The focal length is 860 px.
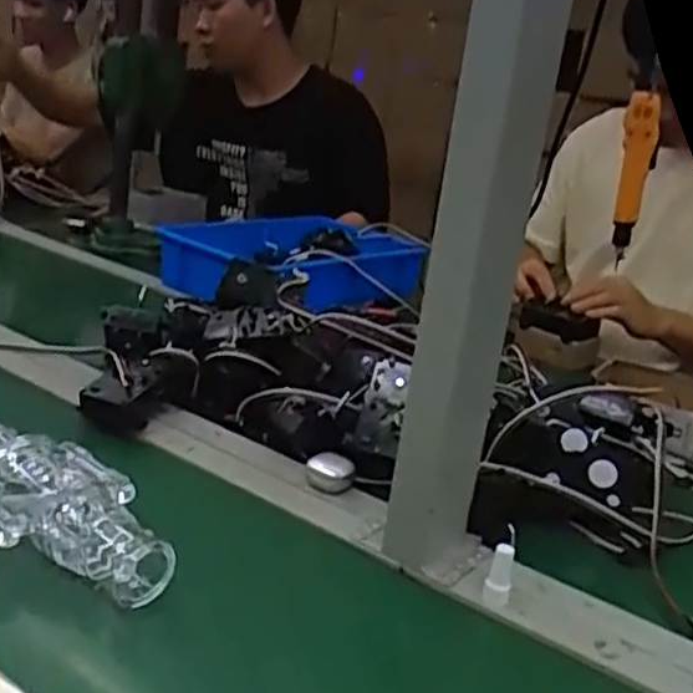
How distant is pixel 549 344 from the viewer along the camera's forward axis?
1229 millimetres

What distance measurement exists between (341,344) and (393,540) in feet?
0.81

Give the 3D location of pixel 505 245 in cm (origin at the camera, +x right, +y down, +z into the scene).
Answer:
(12.1, -7.7, 66.4)

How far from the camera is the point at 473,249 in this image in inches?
24.85

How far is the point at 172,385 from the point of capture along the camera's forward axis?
0.92 m

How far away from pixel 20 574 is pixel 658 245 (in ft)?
3.57

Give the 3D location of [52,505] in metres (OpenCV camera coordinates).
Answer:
(-0.227, 0.123, 0.658)

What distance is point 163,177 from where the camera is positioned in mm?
1655

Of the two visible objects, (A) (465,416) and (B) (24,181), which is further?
(B) (24,181)

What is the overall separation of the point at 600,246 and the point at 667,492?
2.169ft

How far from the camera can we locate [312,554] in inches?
28.02

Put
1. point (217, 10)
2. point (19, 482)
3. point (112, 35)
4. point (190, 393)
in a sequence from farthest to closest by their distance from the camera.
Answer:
point (217, 10) → point (112, 35) → point (190, 393) → point (19, 482)

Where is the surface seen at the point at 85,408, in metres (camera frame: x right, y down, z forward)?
(-0.273, 0.065, 0.891)

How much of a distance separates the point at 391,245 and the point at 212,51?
0.48 metres

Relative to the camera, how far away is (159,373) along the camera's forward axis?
90.9 centimetres

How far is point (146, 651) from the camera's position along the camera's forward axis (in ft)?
2.29

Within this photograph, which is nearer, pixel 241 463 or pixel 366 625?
pixel 366 625

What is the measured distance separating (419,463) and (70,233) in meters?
1.06

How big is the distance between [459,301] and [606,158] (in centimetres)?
92.5

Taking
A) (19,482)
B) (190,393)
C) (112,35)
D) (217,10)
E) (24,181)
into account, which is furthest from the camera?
(24,181)

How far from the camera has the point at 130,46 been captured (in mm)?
1348

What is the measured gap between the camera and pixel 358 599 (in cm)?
72.3

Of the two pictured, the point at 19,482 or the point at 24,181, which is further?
the point at 24,181
